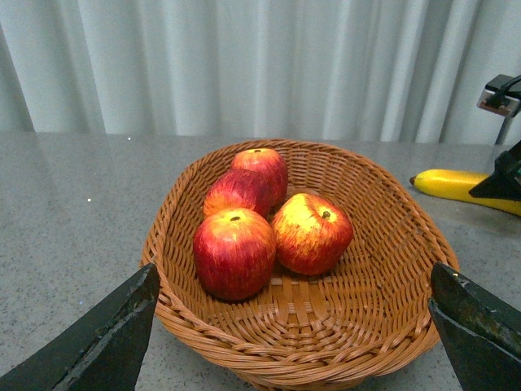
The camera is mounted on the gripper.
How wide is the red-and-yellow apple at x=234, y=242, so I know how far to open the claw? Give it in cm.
6.3
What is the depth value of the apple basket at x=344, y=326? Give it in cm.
24.3
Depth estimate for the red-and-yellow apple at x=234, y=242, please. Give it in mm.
237
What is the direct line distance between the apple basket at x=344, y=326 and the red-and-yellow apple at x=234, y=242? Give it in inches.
4.1
